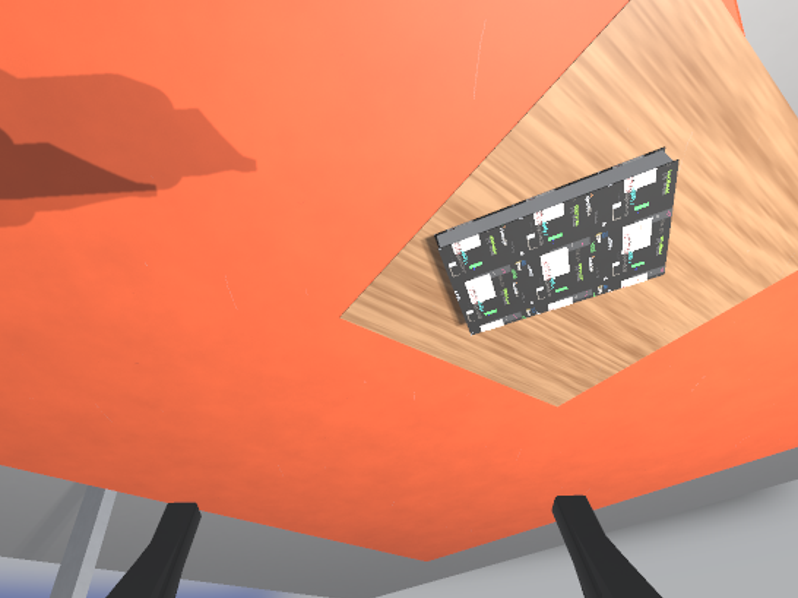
- the book @ (x=563, y=243) lateral offset from jaws (inches; positive means left): -6.1
- side offset from the jaws to pixel (x=358, y=269) (inches; use signs: + is left): 0.3
- fingertip distance (pixel (x=51, y=361)) (inches): 17.6
- end effector lateral offset to pixel (x=586, y=306) (inches; count left as positive): -8.6
- remaining stroke from the fingertips to the book @ (x=563, y=243) (inches): 10.0
- forward reach from the jaw tips to pixel (x=358, y=269) (inches): 10.7
